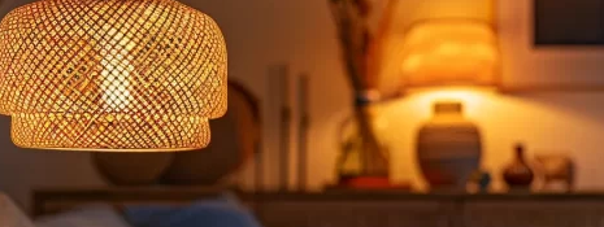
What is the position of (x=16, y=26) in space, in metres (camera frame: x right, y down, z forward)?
(-0.44, -0.13, 1.97)

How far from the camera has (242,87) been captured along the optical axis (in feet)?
15.2

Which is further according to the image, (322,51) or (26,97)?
(322,51)

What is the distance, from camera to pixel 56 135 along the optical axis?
195 centimetres

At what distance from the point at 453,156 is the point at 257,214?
0.71 m

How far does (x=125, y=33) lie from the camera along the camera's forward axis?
1.91 metres

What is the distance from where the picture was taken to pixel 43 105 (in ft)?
6.30

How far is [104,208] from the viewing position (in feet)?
10.9

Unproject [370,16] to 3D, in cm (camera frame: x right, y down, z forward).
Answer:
(26, -37, 470)

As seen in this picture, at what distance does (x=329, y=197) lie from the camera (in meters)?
4.30

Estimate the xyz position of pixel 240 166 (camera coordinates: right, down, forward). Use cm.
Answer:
(-22, 19, 453)

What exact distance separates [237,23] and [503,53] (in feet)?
3.30

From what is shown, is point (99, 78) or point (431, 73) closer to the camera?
point (99, 78)

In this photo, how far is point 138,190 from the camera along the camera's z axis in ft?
14.2

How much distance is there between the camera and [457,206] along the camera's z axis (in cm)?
424

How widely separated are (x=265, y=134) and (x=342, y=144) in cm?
37

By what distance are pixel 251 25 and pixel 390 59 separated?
1.76ft

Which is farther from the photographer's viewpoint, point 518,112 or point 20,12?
point 518,112

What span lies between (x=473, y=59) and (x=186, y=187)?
1102 mm

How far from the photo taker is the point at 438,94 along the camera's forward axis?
469cm

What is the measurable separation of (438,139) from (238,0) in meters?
0.97
